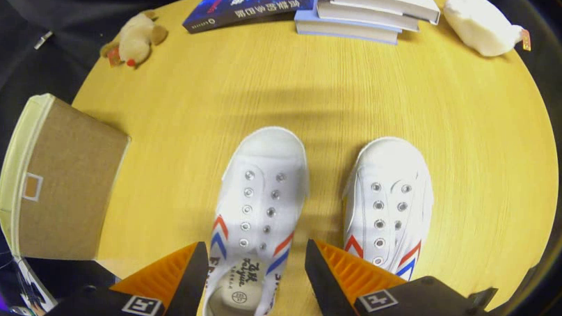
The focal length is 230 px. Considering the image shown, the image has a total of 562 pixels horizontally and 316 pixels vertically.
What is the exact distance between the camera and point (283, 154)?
0.723 ft

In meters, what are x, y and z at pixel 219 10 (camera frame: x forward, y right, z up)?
(0.331, -0.106, 0.317)

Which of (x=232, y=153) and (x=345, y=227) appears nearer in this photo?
(x=345, y=227)

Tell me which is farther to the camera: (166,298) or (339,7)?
(339,7)

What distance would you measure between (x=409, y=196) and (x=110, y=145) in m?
0.409

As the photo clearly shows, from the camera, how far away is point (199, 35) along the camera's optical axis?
0.391 m

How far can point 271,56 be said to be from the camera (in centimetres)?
32.2

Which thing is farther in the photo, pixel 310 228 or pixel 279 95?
pixel 279 95

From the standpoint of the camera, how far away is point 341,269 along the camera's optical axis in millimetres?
106

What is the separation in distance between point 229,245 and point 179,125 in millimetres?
219

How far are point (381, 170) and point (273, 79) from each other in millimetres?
204

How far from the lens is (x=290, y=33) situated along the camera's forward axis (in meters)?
0.334

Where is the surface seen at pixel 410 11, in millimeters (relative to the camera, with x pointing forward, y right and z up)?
(217, 194, 234)

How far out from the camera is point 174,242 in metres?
0.254

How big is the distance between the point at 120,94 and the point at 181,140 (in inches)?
9.82

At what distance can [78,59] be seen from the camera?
62.5cm

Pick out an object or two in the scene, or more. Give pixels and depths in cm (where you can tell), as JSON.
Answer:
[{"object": "small brown plush toy", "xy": [135, 39], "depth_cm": 37.4}, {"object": "storage box", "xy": [64, 182], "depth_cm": 21.5}, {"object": "table", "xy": [334, 98], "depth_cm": 27.3}, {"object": "white plush toy", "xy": [481, 24]}]

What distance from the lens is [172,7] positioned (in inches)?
19.73
